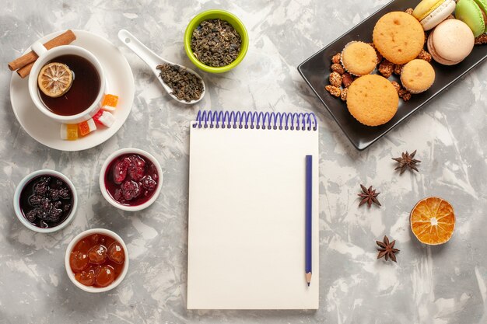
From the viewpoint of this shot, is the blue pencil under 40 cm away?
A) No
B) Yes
A
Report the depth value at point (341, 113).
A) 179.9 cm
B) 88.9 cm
B
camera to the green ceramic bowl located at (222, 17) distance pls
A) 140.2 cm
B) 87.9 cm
B
